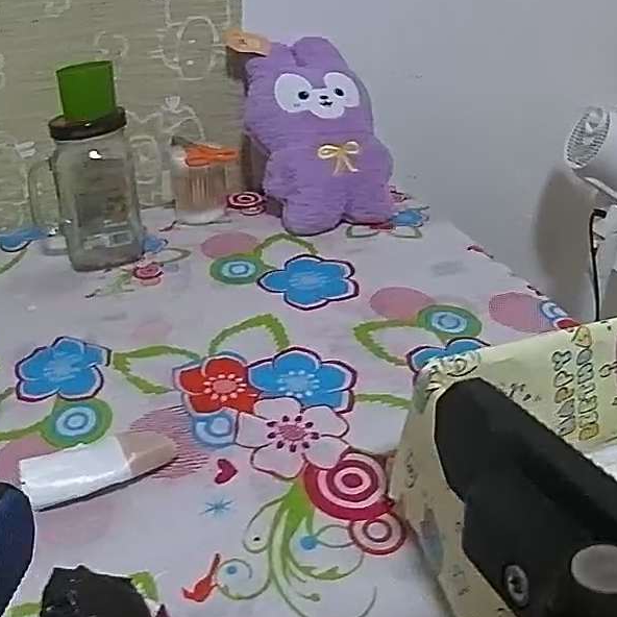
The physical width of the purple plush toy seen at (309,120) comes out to 0.117 m.
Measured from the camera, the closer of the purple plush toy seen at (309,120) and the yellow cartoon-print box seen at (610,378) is the yellow cartoon-print box.
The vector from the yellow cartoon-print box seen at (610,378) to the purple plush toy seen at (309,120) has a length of 0.415 m.
